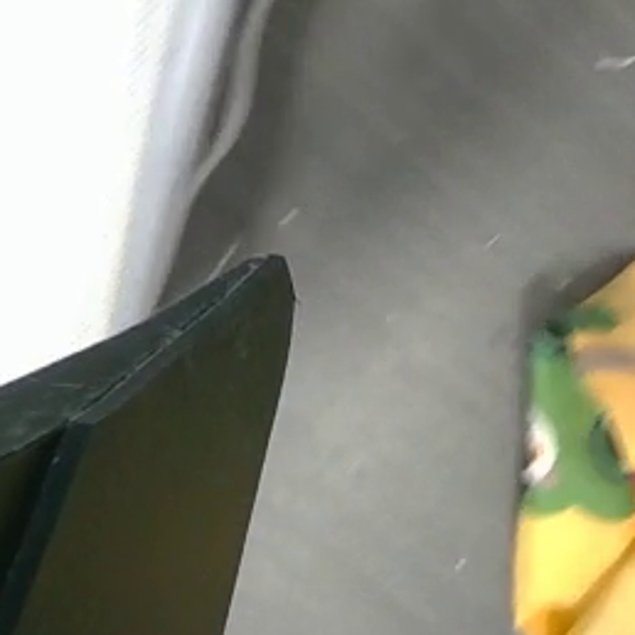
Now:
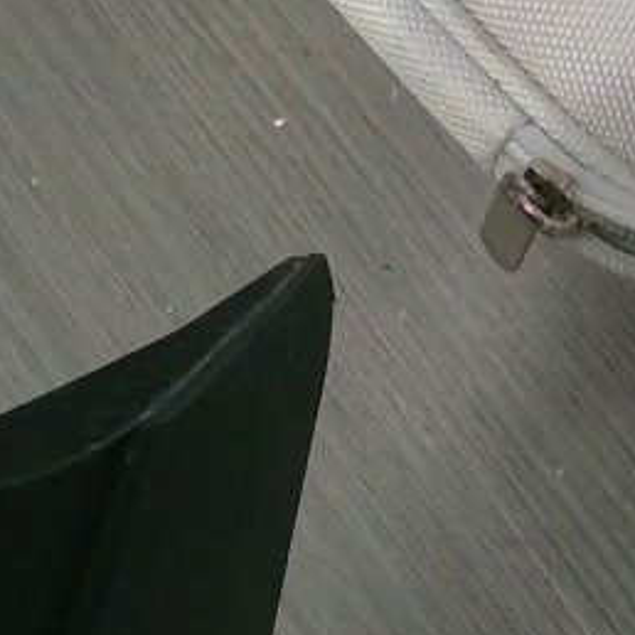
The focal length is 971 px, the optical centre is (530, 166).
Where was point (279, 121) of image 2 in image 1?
out of view
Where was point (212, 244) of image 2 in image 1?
out of view
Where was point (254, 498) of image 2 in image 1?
on the gripper
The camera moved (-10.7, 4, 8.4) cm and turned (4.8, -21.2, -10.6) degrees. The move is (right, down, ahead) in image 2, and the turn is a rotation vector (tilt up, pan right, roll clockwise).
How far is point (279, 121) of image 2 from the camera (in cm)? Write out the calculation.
Match in image 1: out of view, so can't triangulate
Depth ~ 25.9 cm
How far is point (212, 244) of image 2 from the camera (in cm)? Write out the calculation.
Match in image 1: out of view, so can't triangulate
Depth ~ 26.3 cm
